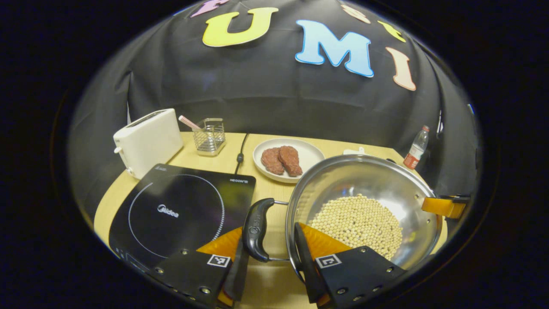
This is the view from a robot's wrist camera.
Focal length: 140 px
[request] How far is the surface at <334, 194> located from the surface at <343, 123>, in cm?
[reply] Just about 48.9cm.
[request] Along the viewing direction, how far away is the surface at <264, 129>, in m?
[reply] Somewhere near 0.616m.
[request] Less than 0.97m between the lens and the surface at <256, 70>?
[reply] yes
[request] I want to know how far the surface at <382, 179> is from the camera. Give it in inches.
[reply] Maybe 8.3in.
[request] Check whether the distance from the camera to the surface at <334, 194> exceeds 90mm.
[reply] yes
